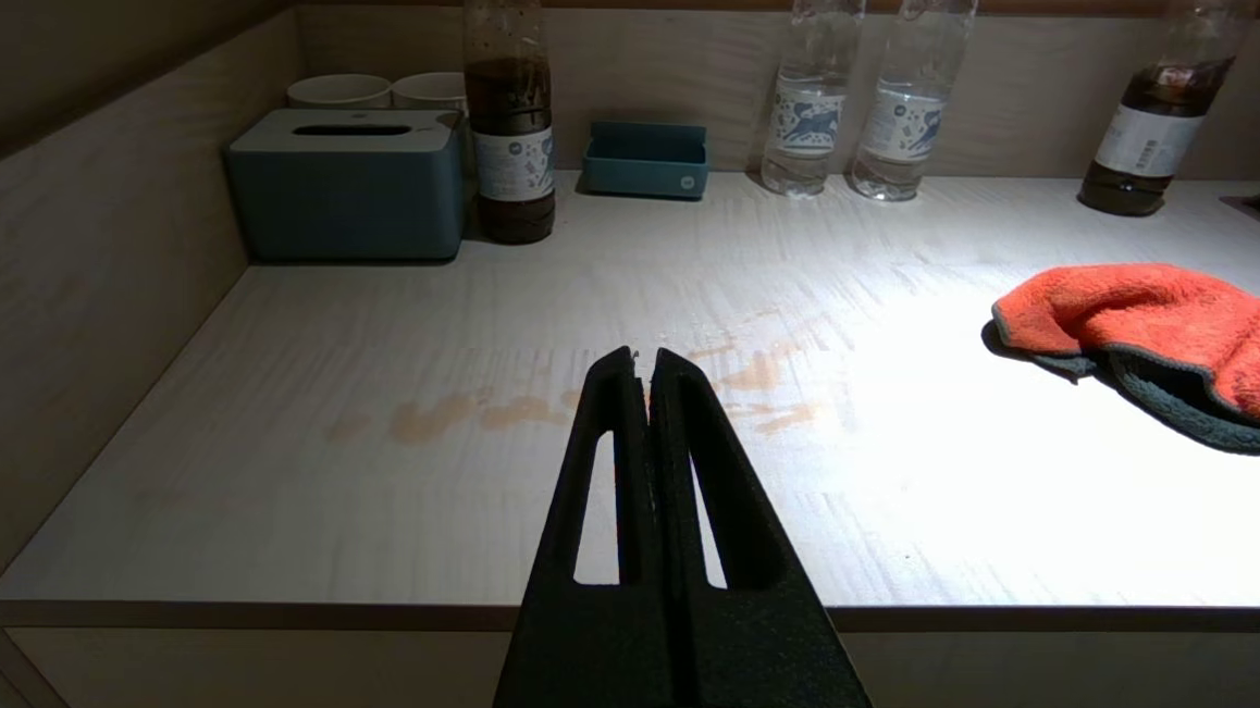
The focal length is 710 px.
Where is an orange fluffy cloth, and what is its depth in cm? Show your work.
Position in the image: (1146, 324)
Edges: (1127, 394), (1179, 267)
Size in the image = sqrt((1179 - 1127)^2 + (394 - 267)^2) = 137 px
Real size ≈ 8.8 cm
Depth = focal length * real size / size in the image = 710 * 8.8 / 137 = 45.6 cm
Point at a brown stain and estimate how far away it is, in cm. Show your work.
Position in the image: (416, 425)
Edges: (390, 427), (474, 413)
Size in the image = sqrt((474 - 390)^2 + (427 - 413)^2) = 85 px
Real size ≈ 4.8 cm
Depth = focal length * real size / size in the image = 710 * 4.8 / 85 = 40.1 cm
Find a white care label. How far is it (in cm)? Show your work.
Position in the image: (513, 156)
Edges: (478, 168), (552, 163)
Size in the image = sqrt((552 - 478)^2 + (168 - 163)^2) = 74 px
Real size ≈ 5.7 cm
Depth = focal length * real size / size in the image = 710 * 5.7 / 74 = 54.7 cm
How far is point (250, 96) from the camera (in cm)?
54.2
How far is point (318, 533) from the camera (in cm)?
34.6
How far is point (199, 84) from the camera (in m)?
0.471
